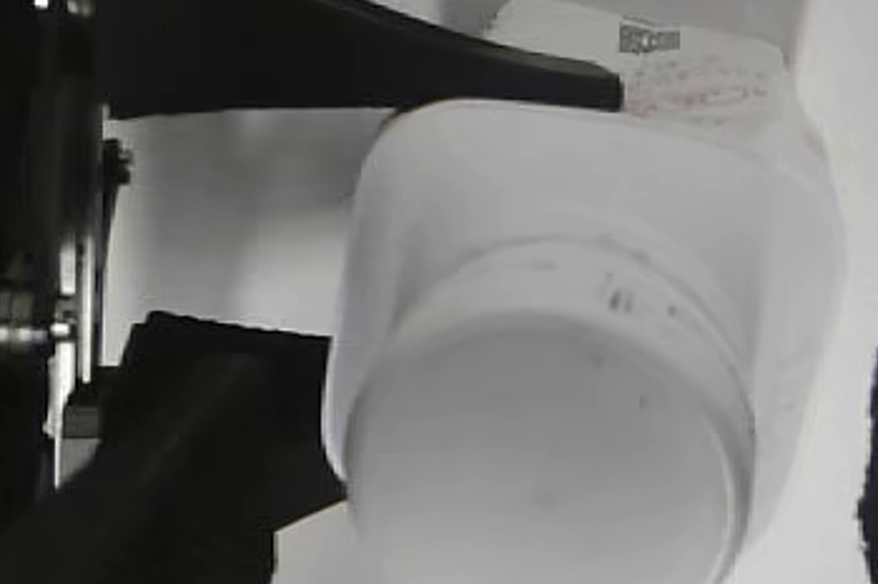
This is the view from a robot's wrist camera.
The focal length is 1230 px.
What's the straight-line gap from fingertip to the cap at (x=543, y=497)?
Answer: 10 mm
